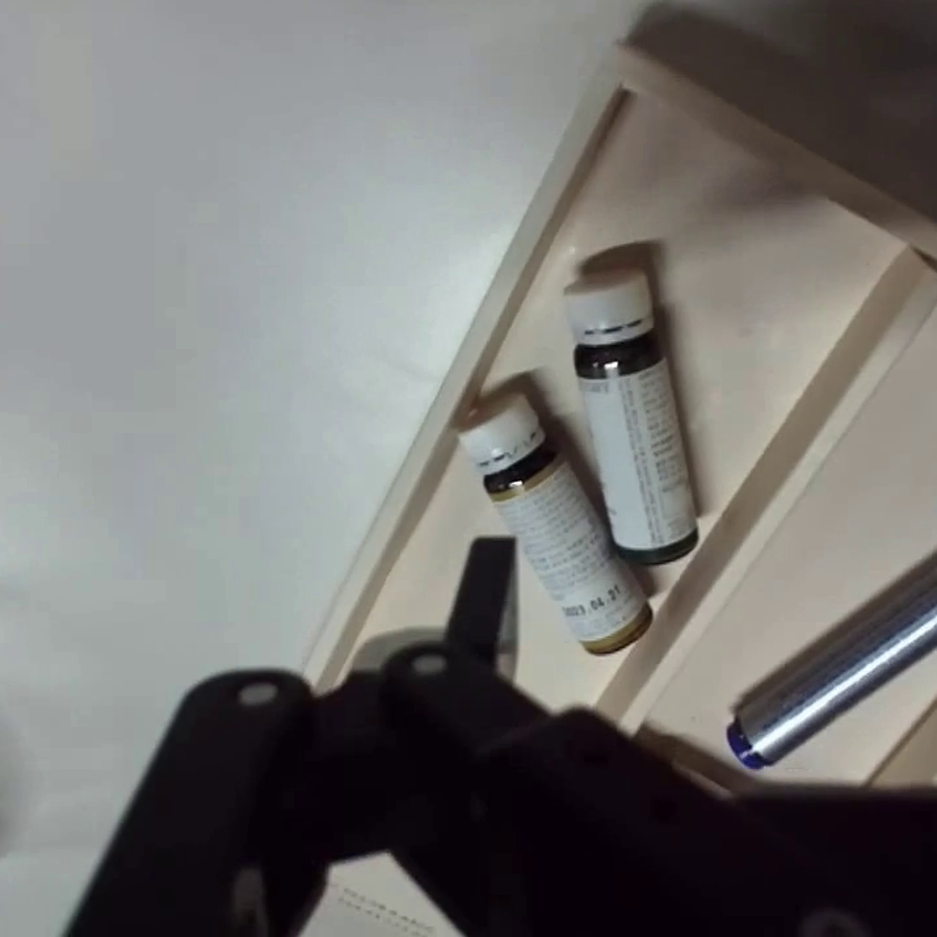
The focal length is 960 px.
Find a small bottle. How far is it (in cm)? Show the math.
Position in the image: (546, 508)
Endpoints: (484, 408), (628, 645)
Size in the image = sqrt((628 - 484)**2 + (645 - 408)**2) = 277 px
True size ~ 8.0 cm
Distance from the camera = focal length * true size / size in the image = 960 * 8.0 / 277 = 27.7 cm
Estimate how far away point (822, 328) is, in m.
0.254
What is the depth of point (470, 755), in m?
0.097
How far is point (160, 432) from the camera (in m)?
0.292
